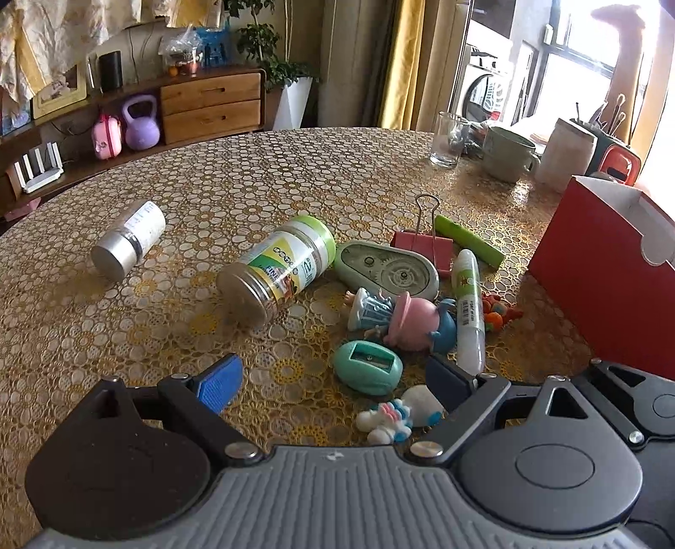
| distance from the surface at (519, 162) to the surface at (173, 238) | 0.474 metres. |
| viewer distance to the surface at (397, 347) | 0.194 metres. |
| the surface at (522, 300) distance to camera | 0.244 metres. |
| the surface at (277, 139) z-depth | 0.448 metres. |
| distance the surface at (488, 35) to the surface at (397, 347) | 2.163 metres. |
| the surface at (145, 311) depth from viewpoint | 0.196 metres. |
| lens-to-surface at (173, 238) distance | 0.258 metres. |
